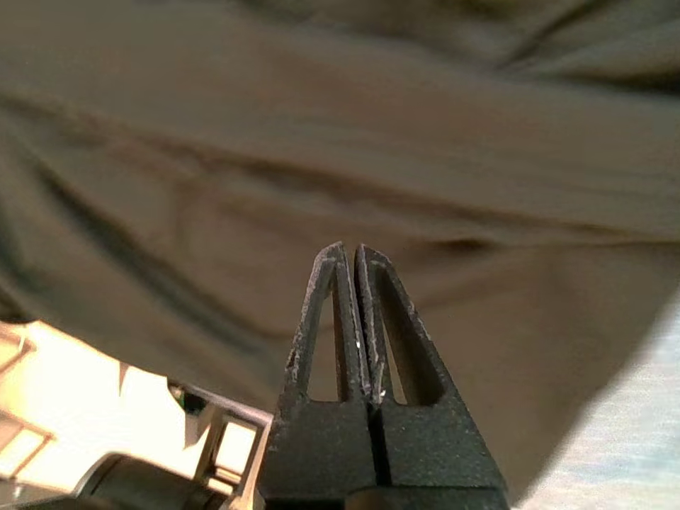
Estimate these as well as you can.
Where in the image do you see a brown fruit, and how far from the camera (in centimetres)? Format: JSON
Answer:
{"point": null, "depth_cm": null}
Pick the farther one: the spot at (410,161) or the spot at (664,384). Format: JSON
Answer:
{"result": "spot at (664,384)"}
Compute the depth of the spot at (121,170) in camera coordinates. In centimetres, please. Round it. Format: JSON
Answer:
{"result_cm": 23}
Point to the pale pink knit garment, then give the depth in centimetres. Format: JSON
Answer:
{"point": null, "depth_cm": null}
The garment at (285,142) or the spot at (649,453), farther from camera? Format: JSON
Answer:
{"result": "spot at (649,453)"}
